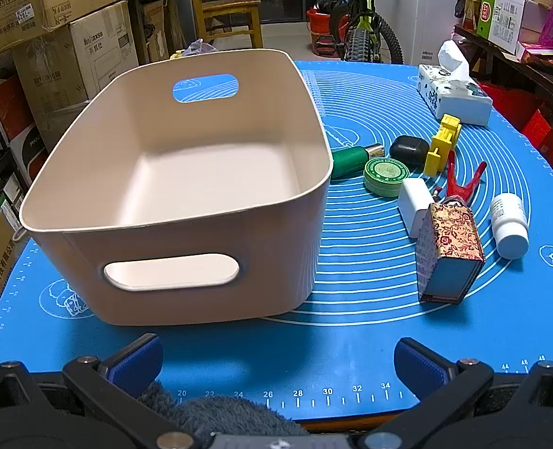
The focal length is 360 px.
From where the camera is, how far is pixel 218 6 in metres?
1.72

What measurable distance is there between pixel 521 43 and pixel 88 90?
1.31 metres

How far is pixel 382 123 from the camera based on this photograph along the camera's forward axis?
0.47 meters

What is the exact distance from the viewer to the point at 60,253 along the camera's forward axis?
17.9 cm

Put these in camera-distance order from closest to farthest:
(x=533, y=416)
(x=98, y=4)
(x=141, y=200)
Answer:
(x=533, y=416) → (x=141, y=200) → (x=98, y=4)

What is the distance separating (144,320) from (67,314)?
9.3 cm

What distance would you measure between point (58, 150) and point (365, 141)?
35.1 centimetres

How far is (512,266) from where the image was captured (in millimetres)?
275

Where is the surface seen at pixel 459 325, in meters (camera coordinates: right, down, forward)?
(0.141, 0.075, 0.238)

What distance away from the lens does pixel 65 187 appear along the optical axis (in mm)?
243

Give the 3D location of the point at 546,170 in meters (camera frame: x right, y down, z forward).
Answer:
(0.382, -0.087, 0.393)

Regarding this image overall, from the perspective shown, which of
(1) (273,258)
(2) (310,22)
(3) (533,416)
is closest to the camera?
(3) (533,416)

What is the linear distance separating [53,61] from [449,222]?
105.2 centimetres

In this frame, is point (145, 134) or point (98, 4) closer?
point (145, 134)

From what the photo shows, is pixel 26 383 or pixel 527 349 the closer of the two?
pixel 26 383

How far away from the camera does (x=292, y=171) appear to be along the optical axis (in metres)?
0.38

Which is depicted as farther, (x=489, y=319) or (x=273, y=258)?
(x=489, y=319)

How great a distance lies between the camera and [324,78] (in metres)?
0.61

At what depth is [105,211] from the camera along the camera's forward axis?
0.31 m

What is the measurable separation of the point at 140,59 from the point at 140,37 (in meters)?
0.10

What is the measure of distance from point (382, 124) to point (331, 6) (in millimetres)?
1905

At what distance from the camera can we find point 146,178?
1.303 feet

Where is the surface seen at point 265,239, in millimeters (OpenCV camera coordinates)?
(-6, 8, 183)
